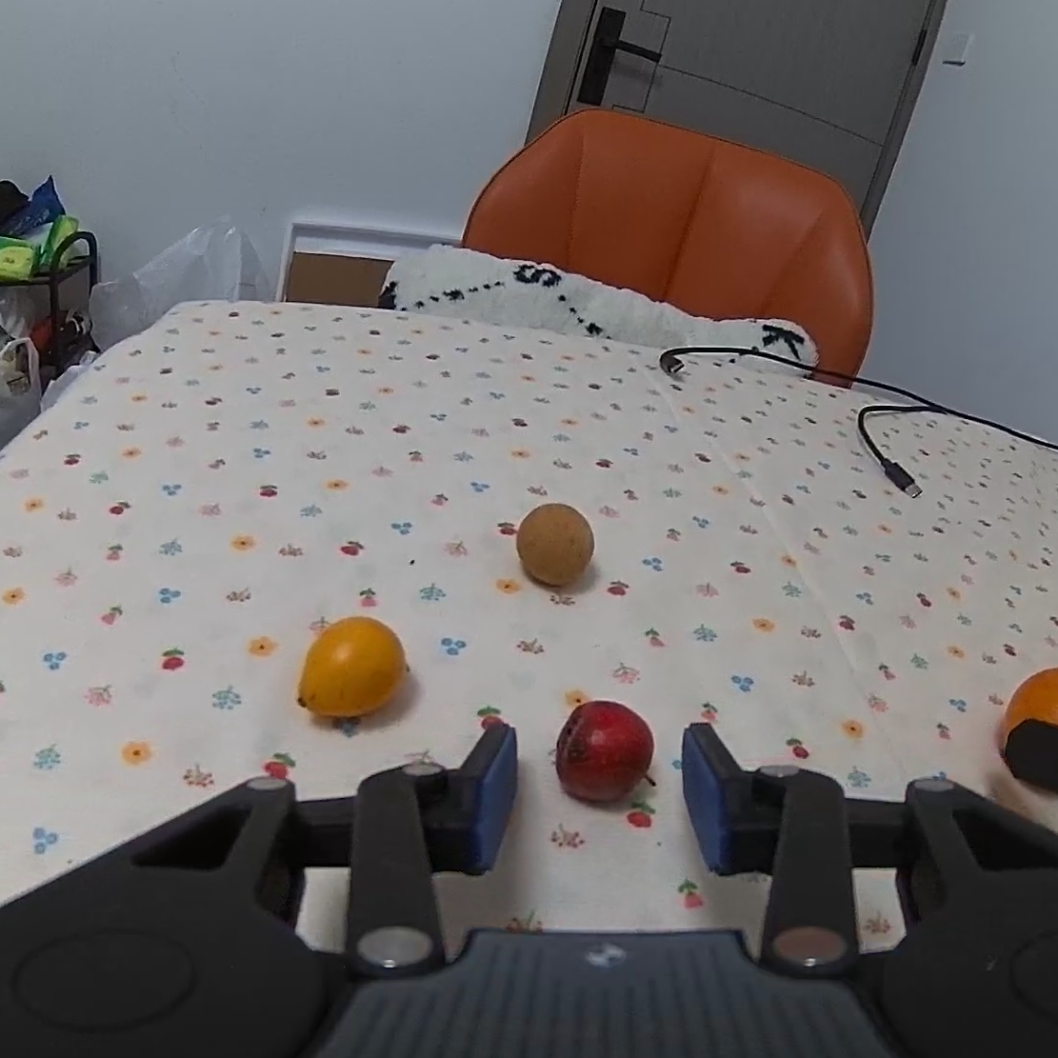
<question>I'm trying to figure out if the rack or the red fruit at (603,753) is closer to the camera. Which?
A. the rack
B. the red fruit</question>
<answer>B.</answer>
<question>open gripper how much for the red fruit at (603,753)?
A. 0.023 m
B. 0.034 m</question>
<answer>A.</answer>
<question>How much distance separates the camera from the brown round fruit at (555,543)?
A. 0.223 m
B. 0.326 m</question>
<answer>A.</answer>
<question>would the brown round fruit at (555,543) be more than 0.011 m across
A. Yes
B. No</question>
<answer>A.</answer>
